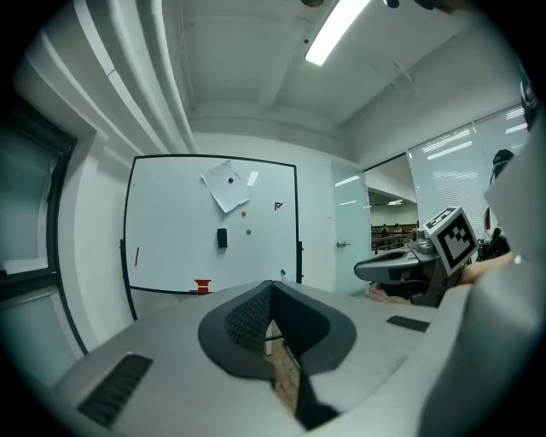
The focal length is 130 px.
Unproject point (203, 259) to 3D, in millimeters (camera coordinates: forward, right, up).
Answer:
(711, -421, -252)

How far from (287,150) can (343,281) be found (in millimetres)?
2281

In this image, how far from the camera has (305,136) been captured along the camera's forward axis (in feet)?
6.74

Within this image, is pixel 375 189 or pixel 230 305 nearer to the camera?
pixel 230 305

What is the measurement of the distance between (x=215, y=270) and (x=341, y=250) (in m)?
1.85

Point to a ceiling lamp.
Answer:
(337, 30)

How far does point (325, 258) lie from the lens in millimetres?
1769

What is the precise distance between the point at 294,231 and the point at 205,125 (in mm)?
2061

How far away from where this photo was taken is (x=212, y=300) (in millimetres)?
69

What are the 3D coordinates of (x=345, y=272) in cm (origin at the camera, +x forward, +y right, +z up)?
(185.5, 118.1, -88.5)

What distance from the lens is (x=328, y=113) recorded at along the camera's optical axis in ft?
6.70

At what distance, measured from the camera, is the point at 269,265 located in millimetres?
829

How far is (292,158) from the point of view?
72.80 inches

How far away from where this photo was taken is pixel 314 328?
0.196 ft

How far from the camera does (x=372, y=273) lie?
15.5 centimetres

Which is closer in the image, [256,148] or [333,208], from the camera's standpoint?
[256,148]

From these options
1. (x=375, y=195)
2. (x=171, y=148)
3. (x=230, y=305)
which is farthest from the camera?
(x=375, y=195)

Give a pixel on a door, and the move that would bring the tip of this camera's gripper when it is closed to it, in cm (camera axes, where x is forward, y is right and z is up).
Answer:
[348, 230], offset (183.9, 124.4, -13.6)

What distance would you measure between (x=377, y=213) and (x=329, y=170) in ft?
7.05
